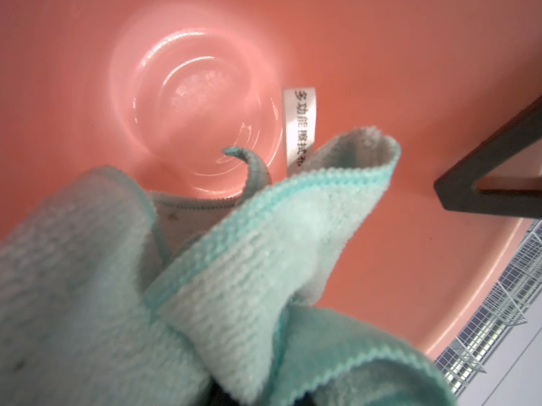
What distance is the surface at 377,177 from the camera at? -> Roughly 6.7 centimetres from the viewpoint.
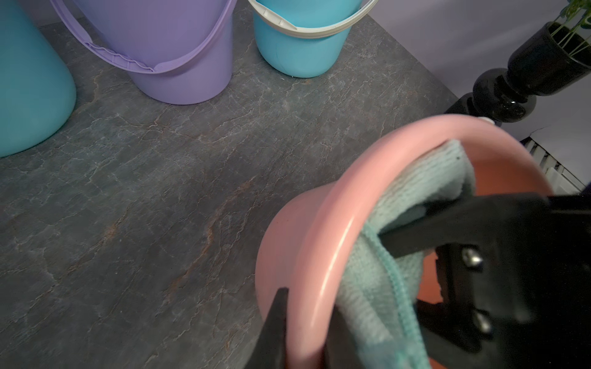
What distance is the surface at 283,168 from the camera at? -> Roughly 32.8 centimetres from the viewpoint.
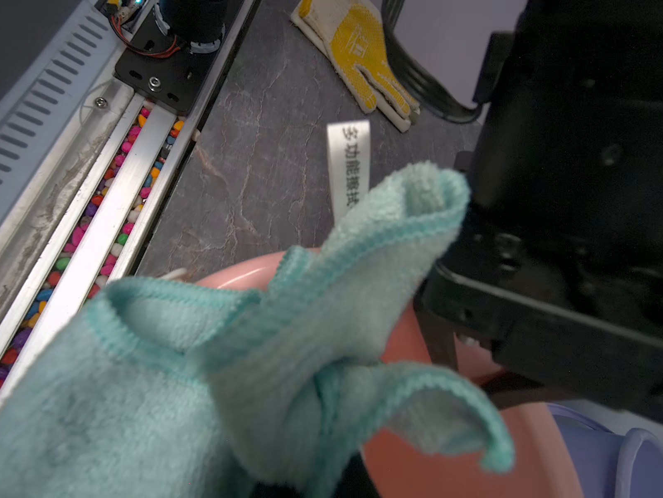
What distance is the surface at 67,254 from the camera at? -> Roughly 20.9 centimetres from the viewpoint.
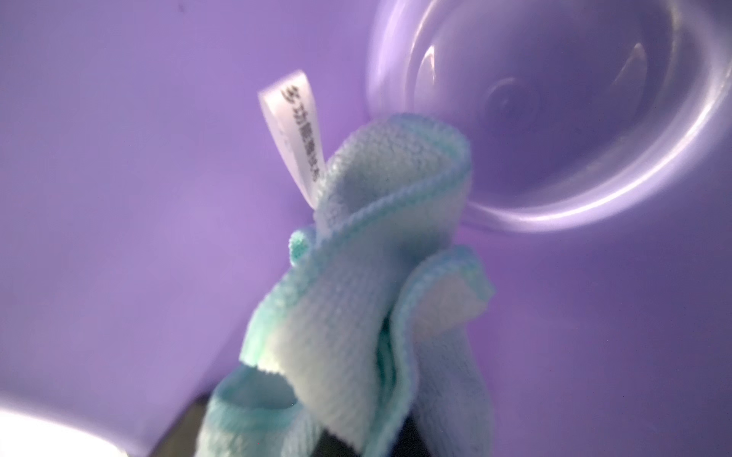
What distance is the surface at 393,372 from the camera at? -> Roughly 6.3 centimetres from the viewpoint.
